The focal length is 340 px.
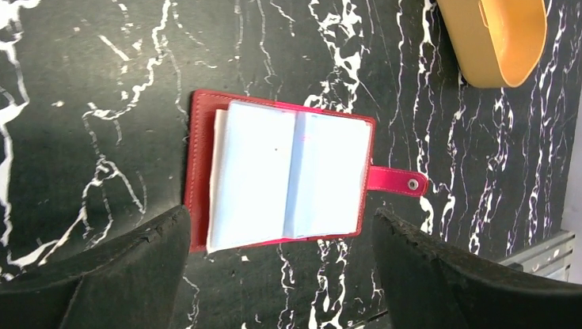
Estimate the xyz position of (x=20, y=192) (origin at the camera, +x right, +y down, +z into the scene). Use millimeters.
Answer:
(-138, 14, 170)

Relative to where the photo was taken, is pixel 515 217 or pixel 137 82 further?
pixel 515 217

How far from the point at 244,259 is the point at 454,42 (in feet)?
0.93

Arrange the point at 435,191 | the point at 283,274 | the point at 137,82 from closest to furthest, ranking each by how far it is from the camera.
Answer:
the point at 137,82 → the point at 283,274 → the point at 435,191

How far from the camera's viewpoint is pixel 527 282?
69mm

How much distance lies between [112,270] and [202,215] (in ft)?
0.46

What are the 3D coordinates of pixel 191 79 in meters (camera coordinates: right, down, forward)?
(-0.061, -0.052, 0.210)

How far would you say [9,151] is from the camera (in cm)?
16.6

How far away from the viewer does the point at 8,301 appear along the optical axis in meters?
0.05

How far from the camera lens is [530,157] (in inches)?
18.95

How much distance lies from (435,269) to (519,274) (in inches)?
0.72

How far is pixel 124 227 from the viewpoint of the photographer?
19.9cm

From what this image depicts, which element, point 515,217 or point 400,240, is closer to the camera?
point 400,240

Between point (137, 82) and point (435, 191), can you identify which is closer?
point (137, 82)

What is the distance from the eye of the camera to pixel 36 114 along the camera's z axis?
17.0 centimetres

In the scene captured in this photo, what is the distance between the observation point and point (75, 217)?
184mm

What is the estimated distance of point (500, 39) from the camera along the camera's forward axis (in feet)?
1.26

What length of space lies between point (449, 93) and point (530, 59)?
95 mm

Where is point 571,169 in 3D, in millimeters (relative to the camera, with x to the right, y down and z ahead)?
(473, 9, 579)

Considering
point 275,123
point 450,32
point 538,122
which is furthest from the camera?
point 538,122

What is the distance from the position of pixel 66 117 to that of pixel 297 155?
0.470 feet

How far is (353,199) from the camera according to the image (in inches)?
11.18

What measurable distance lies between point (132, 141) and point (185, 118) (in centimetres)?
3.4
